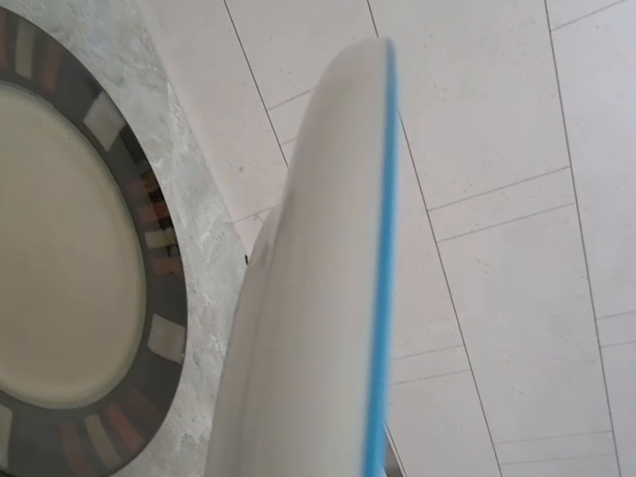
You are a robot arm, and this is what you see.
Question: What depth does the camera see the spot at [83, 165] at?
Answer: 26.9 centimetres

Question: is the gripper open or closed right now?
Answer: can't tell, jaws aren't clearly visible

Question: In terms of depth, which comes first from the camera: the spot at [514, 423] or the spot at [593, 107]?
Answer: the spot at [593, 107]

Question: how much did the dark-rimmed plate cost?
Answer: can't tell from the photo

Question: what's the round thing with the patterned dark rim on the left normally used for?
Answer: It's a plate, normally used for serving food.

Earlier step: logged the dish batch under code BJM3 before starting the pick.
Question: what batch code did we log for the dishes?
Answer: The dish batch was logged as BJM3.

